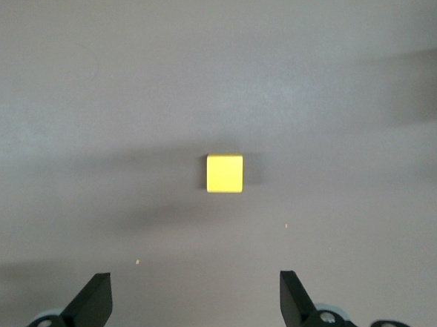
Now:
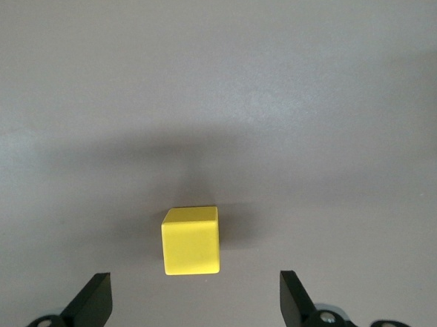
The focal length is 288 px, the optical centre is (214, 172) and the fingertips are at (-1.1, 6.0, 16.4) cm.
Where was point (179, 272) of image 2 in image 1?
[216, 189]
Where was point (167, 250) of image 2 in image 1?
[209, 174]
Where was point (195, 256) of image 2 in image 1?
[227, 178]
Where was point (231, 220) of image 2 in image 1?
[251, 163]
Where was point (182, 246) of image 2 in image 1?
[218, 172]
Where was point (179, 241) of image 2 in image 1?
[217, 167]
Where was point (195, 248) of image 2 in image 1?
[227, 173]
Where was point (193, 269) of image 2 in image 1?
[225, 187]
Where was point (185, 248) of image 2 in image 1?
[220, 173]
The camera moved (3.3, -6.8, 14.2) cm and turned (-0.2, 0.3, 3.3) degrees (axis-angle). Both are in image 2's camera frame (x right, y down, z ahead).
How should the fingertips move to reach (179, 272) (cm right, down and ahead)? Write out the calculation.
Same point in image 1: (216, 189)
Lens distortion: small
With the camera's turn undone = (216, 189) rotated by (0.2, -0.3, -3.3) degrees = (215, 188)
Shift in y = 188 - 272 = -84 px
Pixels from centre = 188 - 172 = 16 px
Depth = (focal length * move down - pixels from centre * move ahead) / shift = (288 * (-6.8) - 16 * 14.2) / (-84) = (-1958.4 - 227.2) / (-84) = -2185.6 / (-84) = 26.0 cm
Right of the camera = (x - centre x) * depth / focal length = (179 - 214) * 26.0 / 288 = -3.2 cm
Down from the camera = (y - centre y) * depth / focal length = (272 - 172) * 26.0 / 288 = 9.0 cm
Offset = (right, down, depth) - fingertips = (-3.2, 9.0, 26.0) - (-1.1, 6.0, 16.4) = (-2.1, 3.0, 9.6) cm
Is that point where the fingertips would close? no
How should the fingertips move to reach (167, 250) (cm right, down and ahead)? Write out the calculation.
Same point in image 1: (209, 174)
Lens distortion: small
With the camera's turn undone = (209, 174) rotated by (0.2, -0.3, -3.3) degrees = (208, 173)
Shift in y = 173 - 250 = -77 px
Pixels from centre = 173 - 172 = 1 px
Depth = (focal length * move down - pixels from centre * move ahead) / shift = (288 * (-6.8) - 1 * 14.2) / (-77) = (-1958.4 - 14.2) / (-77) = -1972.6 / (-77) = 25.6 cm
Right of the camera = (x - centre x) * depth / focal length = (167 - 214) * 25.6 / 288 = -4.2 cm
Down from the camera = (y - centre y) * depth / focal length = (250 - 172) * 25.6 / 288 = 6.9 cm
Offset = (right, down, depth) - fingertips = (-4.2, 6.9, 25.6) - (-1.1, 6.0, 16.4) = (-3.1, 0.9, 9.2) cm
Is that point where the fingertips would close? no
